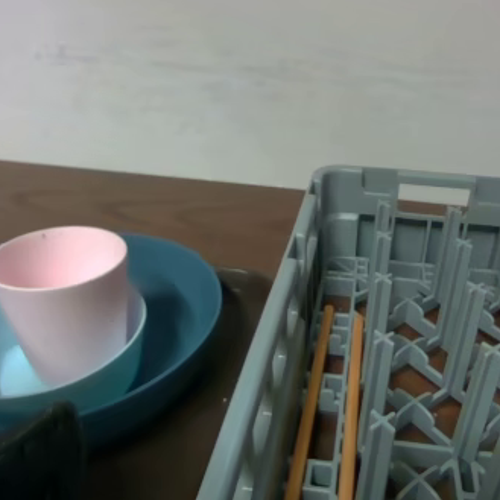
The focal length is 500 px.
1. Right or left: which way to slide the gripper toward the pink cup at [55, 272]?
Left, as far as I can tell.
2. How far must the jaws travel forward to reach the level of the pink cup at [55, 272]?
Something like 8.3 inches.
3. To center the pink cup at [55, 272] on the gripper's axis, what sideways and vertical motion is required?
Shift 6.6 inches left and 2.5 inches down.
